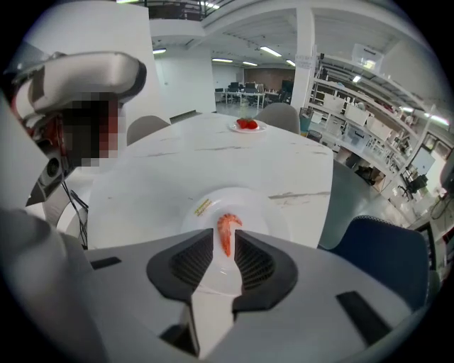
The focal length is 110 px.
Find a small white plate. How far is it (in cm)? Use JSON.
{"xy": [264, 212], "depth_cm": 15.7}
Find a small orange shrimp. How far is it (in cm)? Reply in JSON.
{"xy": [225, 230], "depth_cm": 14.6}
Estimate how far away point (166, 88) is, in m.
2.71
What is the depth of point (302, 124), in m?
1.34
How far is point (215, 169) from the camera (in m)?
0.24
